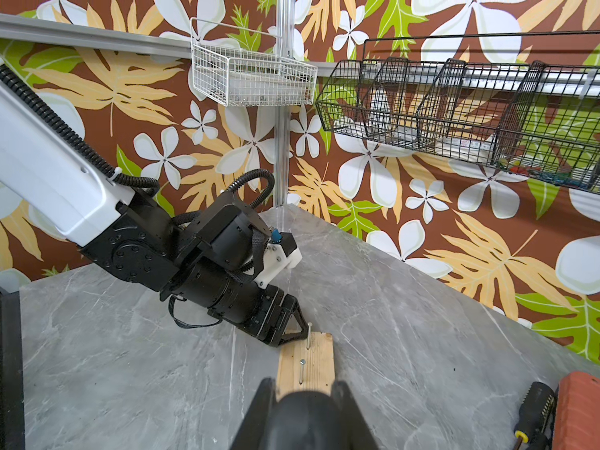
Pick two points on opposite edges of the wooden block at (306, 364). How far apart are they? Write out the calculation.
Physical size ≈ 7.7 cm
Opposite edges: (278, 366), (333, 363)
Size in pixels = √((333 − 278)² + (366 − 363)²) = 55 px
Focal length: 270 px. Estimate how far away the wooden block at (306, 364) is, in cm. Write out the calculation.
Depth = focal length × physical size ÷ size in pixels = 270 × 7.7 ÷ 55 = 37.8 cm
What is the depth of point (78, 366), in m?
0.399
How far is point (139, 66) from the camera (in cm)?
56.6
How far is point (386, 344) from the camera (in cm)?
46.6
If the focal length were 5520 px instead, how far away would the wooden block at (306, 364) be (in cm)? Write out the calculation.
Depth = focal length × physical size ÷ size in pixels = 5520 × 7.7 ÷ 55 = 772.8 cm
